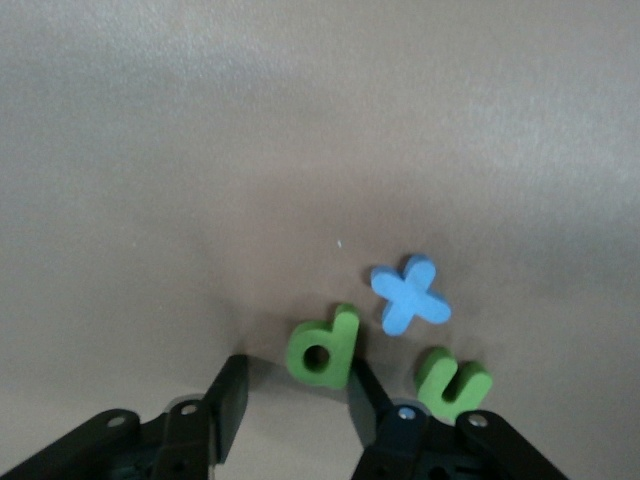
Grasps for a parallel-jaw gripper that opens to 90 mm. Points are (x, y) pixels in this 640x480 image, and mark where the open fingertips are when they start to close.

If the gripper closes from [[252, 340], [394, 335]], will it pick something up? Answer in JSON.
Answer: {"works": false, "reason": "blocked"}

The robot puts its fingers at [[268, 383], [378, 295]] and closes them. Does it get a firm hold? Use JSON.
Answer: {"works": false, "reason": "blocked"}

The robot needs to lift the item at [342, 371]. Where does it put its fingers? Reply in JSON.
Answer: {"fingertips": [[261, 335], [382, 348]]}

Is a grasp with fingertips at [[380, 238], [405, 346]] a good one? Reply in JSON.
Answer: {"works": true}

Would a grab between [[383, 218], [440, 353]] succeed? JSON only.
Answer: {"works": false, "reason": "blocked"}

